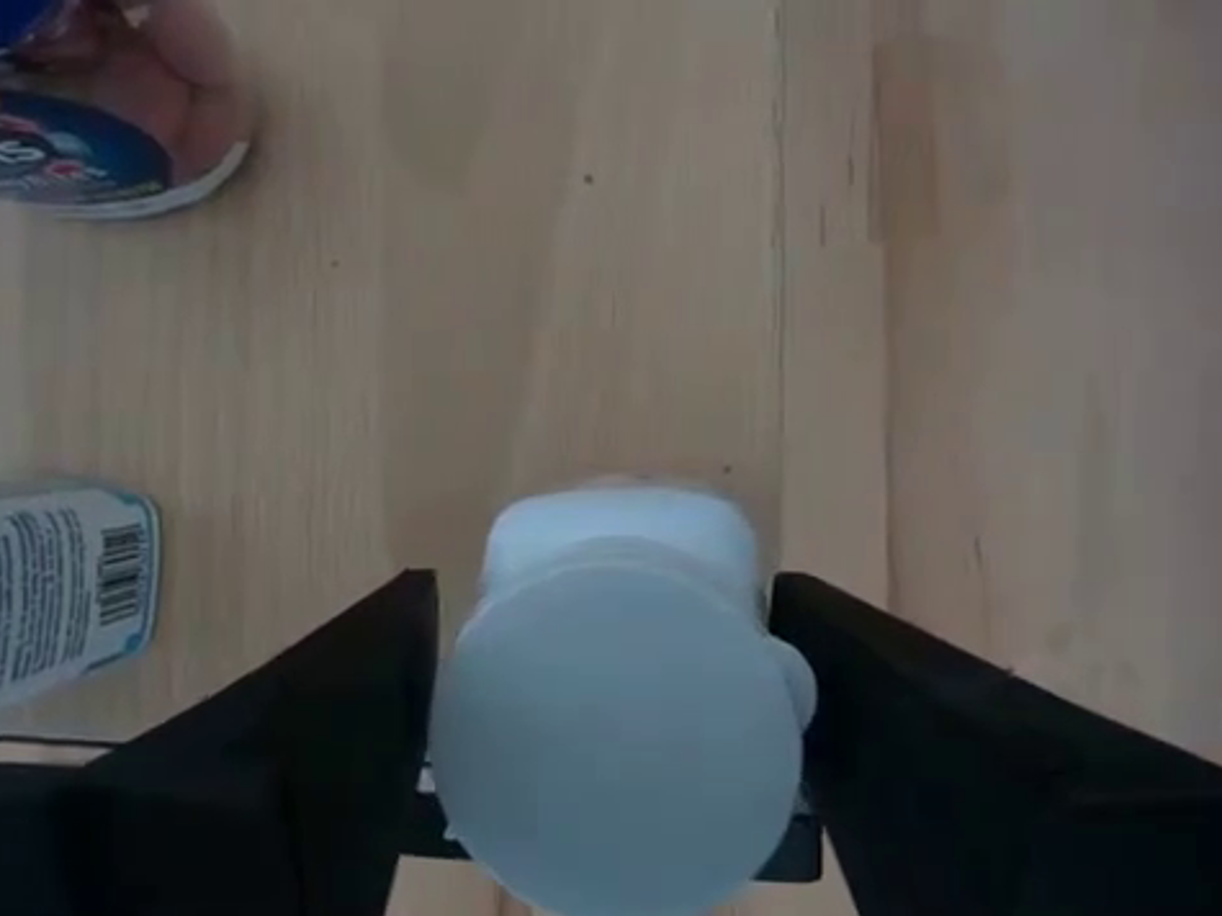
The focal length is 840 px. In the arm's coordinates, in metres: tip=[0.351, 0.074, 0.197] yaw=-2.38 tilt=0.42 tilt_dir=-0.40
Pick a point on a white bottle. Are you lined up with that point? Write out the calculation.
White bottle: pixel (613, 721)
Going straight down, the gripper lands at: (620, 616)
Error right in the image ≈ 0.002 m
Error up in the image ≈ -0.006 m
Image right, in the arm's axes = (cos(yaw), sin(yaw)) = (cos(-2.38), sin(-2.38)) = (-0.724, -0.690)
Image up, in the arm's axes = (-sin(yaw), cos(yaw)) = (0.690, -0.724)
Move = error right × image right + error up × image up = 0.002 × (-0.724, -0.690) + (-0.006) × (0.690, -0.724) = (-0.006, 0.003) m
New position = tip + move = (0.351, 0.074) + (-0.006, 0.003) = (0.345, 0.077) m
Distance to move = √((-0.006)² + 0.003²) = 0.007 m
Lined up (within 0.02 m)? 0.007 < 0.02, so yes
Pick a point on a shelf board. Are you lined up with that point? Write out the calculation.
Shelf board: pixel (564, 258)
Going straight down, the gripper lands at: (620, 616)
Error right in the image ≈ -0.015 m
Error up in the image ≈ 0.064 m
Image right, in the arm's axes = (cos(yaw), sin(yaw)) = (cos(-2.38), sin(-2.38)) = (-0.724, -0.690)
Image up, in the arm's axes = (-sin(yaw), cos(yaw)) = (0.690, -0.724)
Move = error right × image right + error up × image up = -0.015 × (-0.724, -0.690) + 0.064 × (0.690, -0.724) = (0.055, -0.036) m
New position = tip + move = (0.351, 0.074) + (0.055, -0.036) = (0.406, 0.038) m
Distance to move = √(0.055² + (-0.036)²) = 0.066 m
Lined up (within 0.02 m)? 0.066 ≥ 0.02, so no
